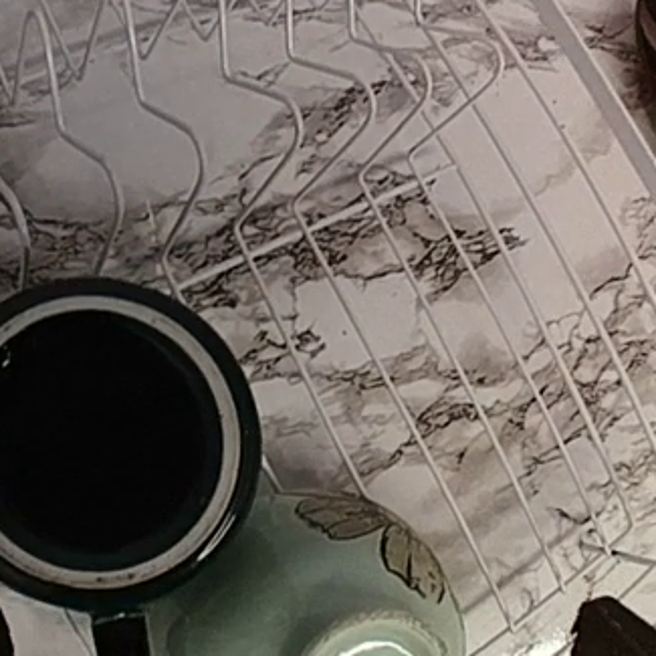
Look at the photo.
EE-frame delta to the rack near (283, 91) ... left 0.1 inches, up 1.9 inches, forward 10.5 inches
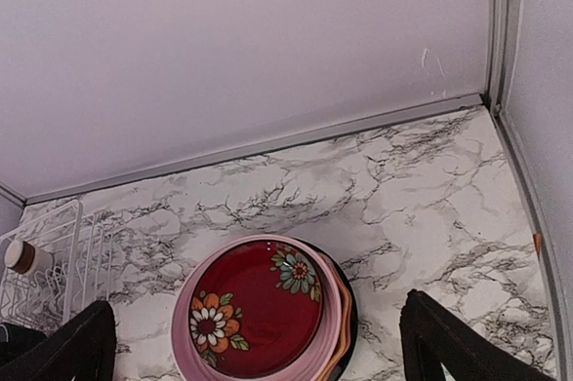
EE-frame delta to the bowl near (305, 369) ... right 1.8 inches, down 8.1 inches, forward 3.3 inches
